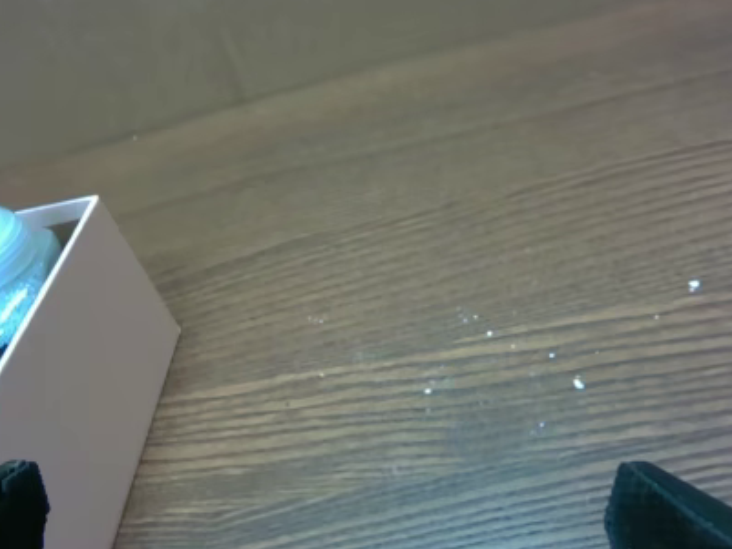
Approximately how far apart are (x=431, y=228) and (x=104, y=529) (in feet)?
0.822

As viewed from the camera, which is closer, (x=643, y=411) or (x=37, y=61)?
(x=643, y=411)

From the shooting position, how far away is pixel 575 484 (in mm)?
243

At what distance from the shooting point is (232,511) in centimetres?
26.4

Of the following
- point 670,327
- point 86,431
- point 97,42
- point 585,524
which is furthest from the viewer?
point 97,42

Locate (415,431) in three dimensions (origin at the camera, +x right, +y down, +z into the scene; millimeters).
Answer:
(22, 73, 276)

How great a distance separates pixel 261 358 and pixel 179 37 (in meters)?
0.370

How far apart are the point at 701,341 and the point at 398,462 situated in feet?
0.486

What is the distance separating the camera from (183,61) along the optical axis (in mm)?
567

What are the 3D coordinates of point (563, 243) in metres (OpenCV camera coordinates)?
(0.111, -0.018, 0.348)

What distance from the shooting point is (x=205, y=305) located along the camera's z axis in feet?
1.237

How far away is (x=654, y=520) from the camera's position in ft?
0.274

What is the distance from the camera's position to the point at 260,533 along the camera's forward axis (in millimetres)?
254

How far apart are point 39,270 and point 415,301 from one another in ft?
0.640

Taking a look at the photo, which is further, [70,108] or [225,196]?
[70,108]

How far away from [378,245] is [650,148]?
0.186m

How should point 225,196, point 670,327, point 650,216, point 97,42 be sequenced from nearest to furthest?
point 670,327 → point 650,216 → point 225,196 → point 97,42

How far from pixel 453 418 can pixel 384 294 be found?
0.095 metres

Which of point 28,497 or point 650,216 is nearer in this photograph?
point 28,497

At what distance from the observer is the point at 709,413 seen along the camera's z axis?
25.4cm

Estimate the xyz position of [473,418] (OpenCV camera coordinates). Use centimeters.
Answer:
(4.9, 6.6, 27.5)

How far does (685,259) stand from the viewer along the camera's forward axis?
31.9 centimetres

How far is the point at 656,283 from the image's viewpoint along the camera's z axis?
12.26 inches
